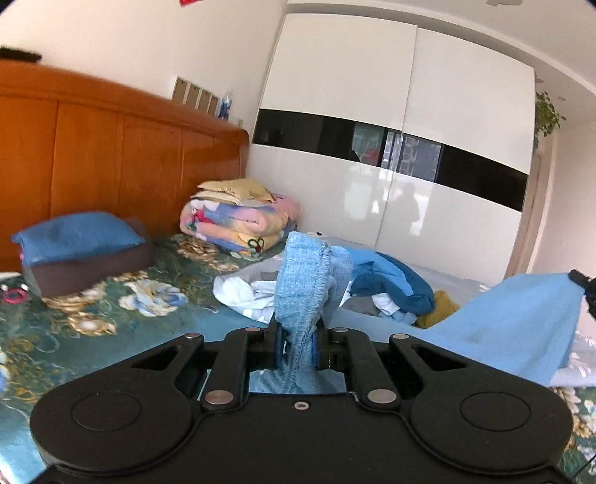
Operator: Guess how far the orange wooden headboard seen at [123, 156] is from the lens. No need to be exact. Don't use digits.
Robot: Eighty-one centimetres.
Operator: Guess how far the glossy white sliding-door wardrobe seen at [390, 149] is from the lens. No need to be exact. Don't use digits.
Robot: One hundred seventy-five centimetres.
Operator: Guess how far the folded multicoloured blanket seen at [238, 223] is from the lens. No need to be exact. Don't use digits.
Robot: One hundred sixteen centimetres.
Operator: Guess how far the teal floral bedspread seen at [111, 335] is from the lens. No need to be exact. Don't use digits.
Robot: Forty-seven centimetres.
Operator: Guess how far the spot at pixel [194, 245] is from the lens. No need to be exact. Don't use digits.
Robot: One hundred thirteen centimetres.
